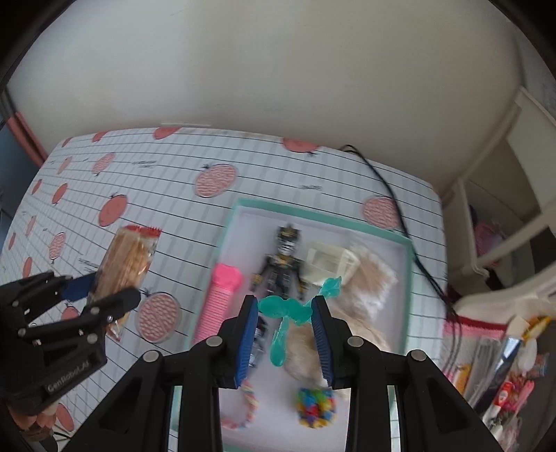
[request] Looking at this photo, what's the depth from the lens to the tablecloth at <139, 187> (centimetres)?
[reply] It's 30.1 centimetres away.
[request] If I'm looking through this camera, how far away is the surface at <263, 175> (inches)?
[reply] Its depth is about 12.2 inches.
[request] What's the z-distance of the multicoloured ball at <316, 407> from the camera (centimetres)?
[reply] Roughly 15.9 centimetres.
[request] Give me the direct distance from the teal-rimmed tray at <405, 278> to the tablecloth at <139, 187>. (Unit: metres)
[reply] About 0.429 metres apart.
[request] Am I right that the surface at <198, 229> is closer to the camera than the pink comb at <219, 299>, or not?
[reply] No
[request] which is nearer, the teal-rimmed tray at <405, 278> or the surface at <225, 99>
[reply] The teal-rimmed tray at <405, 278> is in front.
